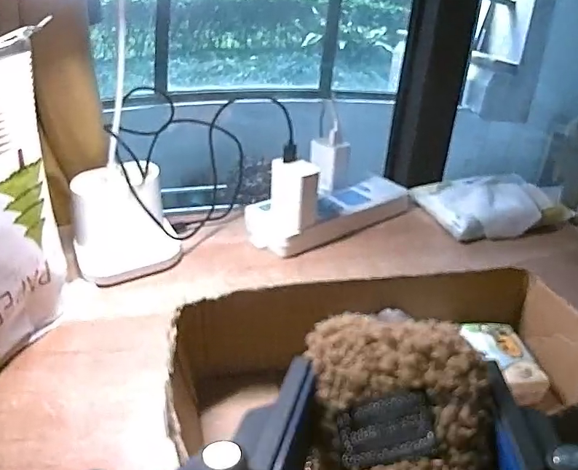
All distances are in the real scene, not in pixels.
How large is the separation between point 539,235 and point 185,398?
461 mm

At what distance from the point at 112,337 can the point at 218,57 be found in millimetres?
399

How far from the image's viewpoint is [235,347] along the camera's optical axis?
28.7 centimetres

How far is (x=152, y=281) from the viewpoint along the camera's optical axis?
0.395 meters

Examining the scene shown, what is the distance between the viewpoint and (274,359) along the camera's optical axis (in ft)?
0.975

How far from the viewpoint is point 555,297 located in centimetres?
27.9

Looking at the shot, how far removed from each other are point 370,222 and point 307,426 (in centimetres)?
41.3

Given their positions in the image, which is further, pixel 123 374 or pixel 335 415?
pixel 123 374

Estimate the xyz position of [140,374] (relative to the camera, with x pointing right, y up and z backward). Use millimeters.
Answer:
(-111, -97, -300)

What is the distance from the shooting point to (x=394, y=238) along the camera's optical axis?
478 millimetres

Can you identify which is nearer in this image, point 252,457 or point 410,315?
point 252,457

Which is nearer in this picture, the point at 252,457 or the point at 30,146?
the point at 252,457

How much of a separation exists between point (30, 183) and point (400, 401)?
298 mm

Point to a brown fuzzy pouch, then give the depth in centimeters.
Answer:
(400,447), 9.0 centimeters

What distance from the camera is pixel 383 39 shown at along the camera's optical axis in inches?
23.71

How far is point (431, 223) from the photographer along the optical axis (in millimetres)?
512

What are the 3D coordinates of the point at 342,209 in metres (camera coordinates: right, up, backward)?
(0.057, 0.027, -0.474)

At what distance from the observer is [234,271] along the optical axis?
0.415 metres
